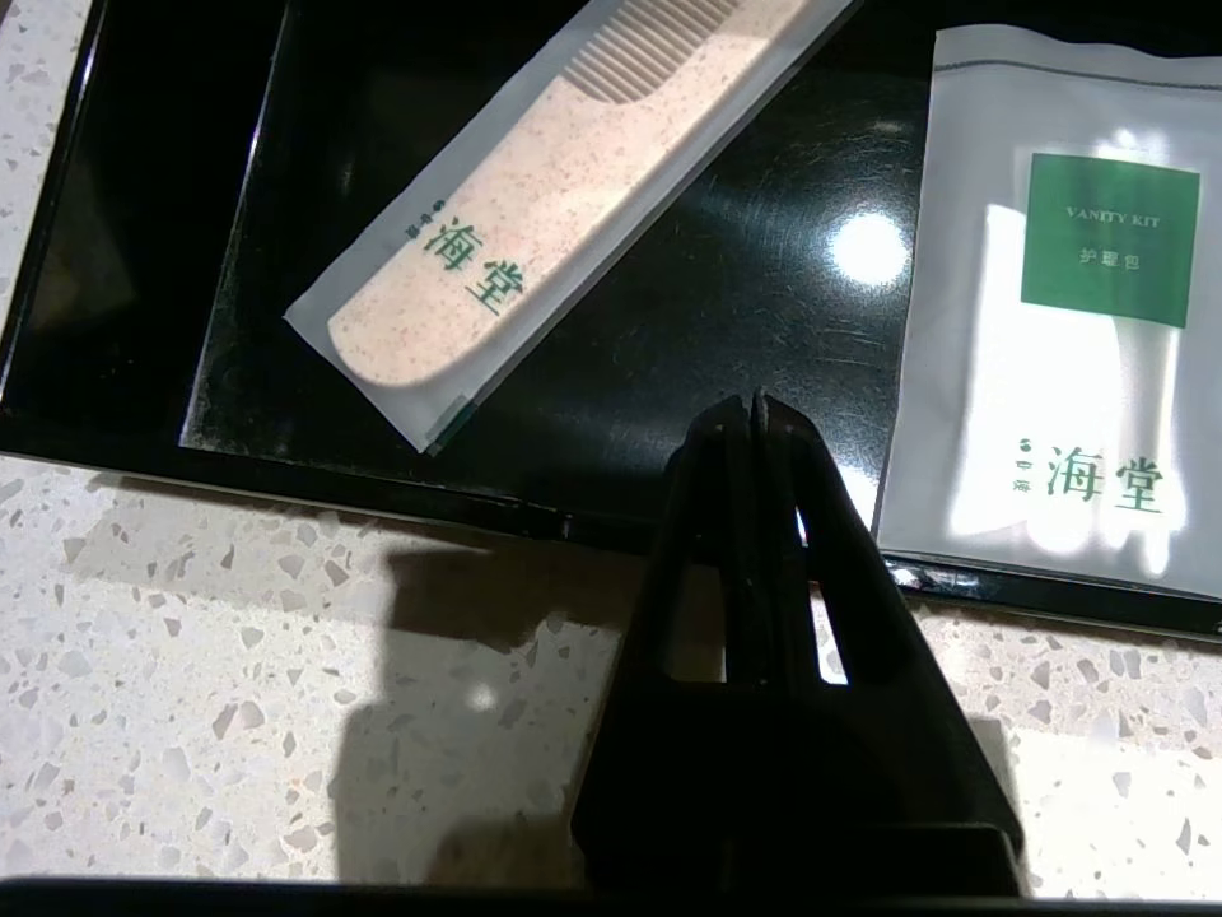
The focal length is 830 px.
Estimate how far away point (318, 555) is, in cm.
15.0
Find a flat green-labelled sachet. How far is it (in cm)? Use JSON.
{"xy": [1094, 317], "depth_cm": 14.2}
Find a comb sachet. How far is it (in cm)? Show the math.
Position in the image: (530, 218)
Opposite edges: (498, 92), (642, 231)
Apparent size = √((642 - 498)² + (231 - 92)²) = 200 px
Actual size ≈ 4.0 cm
Distance = focal length · actual size / apparent size = 830 · 4.0 / 200 = 16.6 cm
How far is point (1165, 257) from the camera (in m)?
0.143
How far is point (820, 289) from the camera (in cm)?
15.3
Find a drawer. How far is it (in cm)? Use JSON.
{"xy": [759, 294], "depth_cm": 15.5}
